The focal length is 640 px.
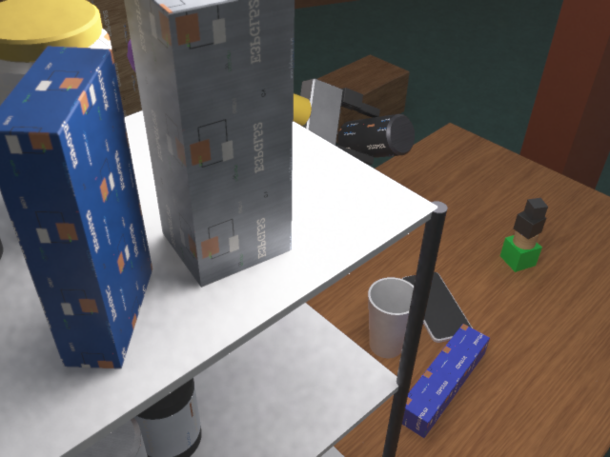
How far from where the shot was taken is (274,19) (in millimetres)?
354

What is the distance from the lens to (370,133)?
1028 millimetres

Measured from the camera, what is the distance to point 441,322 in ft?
3.436

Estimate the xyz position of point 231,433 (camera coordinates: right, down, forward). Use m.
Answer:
(-0.072, 0.199, 0.622)

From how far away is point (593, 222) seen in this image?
4.153 feet

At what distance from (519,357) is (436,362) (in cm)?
15.6

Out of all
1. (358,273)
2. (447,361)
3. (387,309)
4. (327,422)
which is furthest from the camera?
(358,273)

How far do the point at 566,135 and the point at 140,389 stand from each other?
1743 millimetres

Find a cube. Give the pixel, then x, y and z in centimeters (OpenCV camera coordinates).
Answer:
(528,226), at (38.3, -0.4, 109.3)

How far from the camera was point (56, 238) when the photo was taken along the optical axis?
323 millimetres

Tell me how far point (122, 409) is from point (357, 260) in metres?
0.194

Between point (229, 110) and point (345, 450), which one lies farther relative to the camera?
point (345, 450)

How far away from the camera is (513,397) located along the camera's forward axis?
3.111 ft

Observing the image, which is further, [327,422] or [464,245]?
[464,245]

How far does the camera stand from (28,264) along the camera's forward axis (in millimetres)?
335

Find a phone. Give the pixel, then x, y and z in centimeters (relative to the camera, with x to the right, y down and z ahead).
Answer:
(441, 310), at (22.8, 13.8, 106.6)

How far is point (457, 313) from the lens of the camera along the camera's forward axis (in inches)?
41.82

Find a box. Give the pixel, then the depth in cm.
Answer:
(443, 379), 92.2 cm

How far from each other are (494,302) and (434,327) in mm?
133

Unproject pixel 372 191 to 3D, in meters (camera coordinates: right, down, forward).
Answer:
(0.056, -0.031, 0.533)
